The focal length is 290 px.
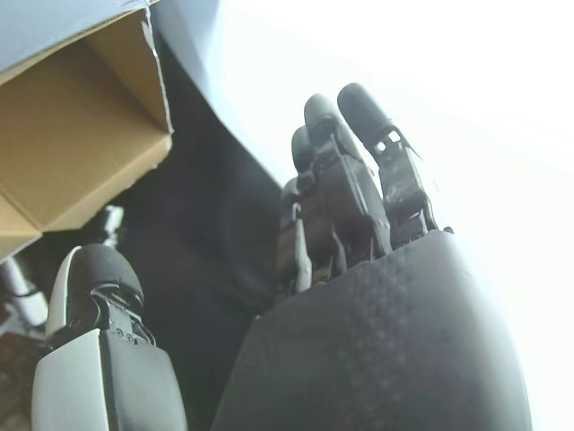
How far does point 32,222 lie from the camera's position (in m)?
0.234

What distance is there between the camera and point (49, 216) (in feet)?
0.791

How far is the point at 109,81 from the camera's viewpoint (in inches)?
10.73
